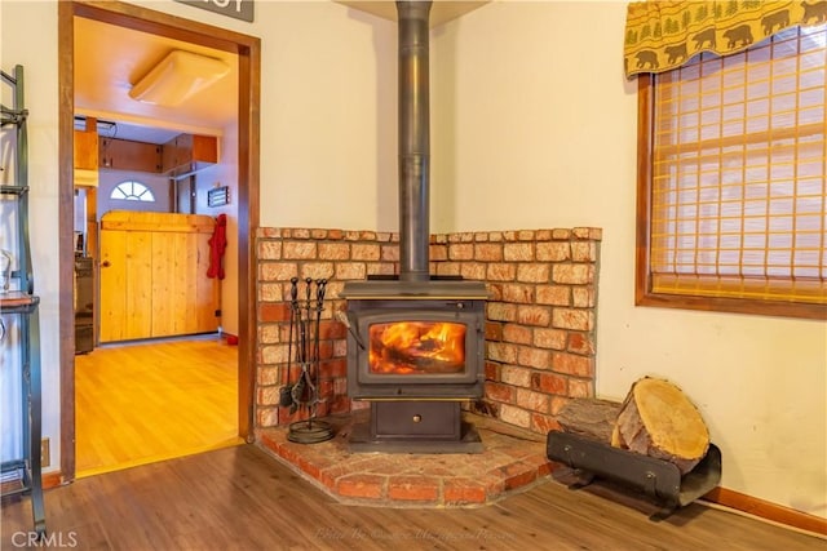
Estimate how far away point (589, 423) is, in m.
2.330
